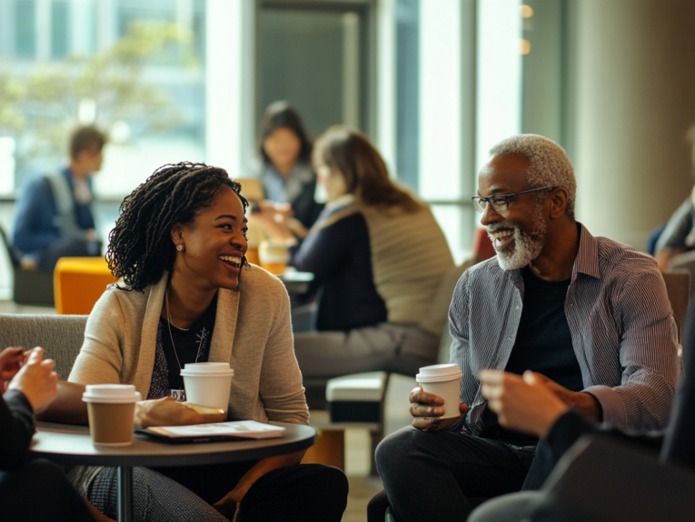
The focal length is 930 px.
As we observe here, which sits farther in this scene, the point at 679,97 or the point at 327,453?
the point at 679,97

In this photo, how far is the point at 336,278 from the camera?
4.36 m

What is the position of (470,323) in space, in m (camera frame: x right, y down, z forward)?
(0.32, 0.16, 2.47)

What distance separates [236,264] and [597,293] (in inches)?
35.8

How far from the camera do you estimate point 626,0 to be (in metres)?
6.19

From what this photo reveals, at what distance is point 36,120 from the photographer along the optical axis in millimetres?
7508

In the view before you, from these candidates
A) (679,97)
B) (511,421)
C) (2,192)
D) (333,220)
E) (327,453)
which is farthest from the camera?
(2,192)

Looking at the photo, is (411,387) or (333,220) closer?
(333,220)

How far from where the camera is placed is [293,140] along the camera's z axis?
5876 millimetres

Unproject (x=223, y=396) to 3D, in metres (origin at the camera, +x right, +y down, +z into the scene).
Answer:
(-0.27, 0.29, 2.00)

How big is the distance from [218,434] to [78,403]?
0.46 m

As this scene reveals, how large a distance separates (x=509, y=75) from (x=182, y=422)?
710 cm

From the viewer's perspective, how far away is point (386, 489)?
7.26 ft

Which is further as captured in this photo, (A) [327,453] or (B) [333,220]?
(B) [333,220]

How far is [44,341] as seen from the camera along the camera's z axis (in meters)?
2.62

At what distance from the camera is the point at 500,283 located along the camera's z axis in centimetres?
244

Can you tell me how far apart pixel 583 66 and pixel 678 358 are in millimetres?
4754

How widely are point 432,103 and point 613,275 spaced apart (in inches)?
245

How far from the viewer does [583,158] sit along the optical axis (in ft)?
21.9

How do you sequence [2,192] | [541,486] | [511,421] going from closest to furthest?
[511,421], [541,486], [2,192]

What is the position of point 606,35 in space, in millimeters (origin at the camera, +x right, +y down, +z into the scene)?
(1766, -1540, 6357)

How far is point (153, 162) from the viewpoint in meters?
7.86

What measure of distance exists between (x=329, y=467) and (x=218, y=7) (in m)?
6.42
